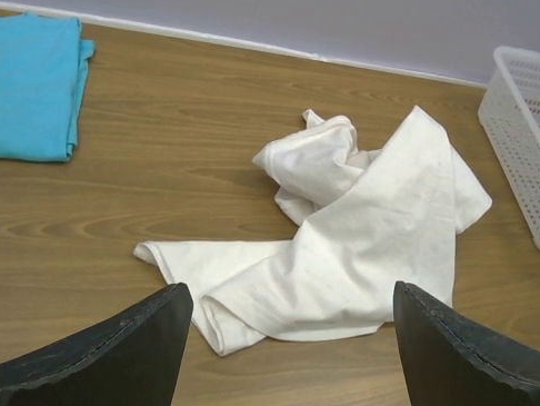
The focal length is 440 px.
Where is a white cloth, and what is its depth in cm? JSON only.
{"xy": [380, 215], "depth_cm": 43.4}
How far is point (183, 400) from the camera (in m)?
0.37
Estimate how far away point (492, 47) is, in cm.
73.9
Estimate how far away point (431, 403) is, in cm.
10.7
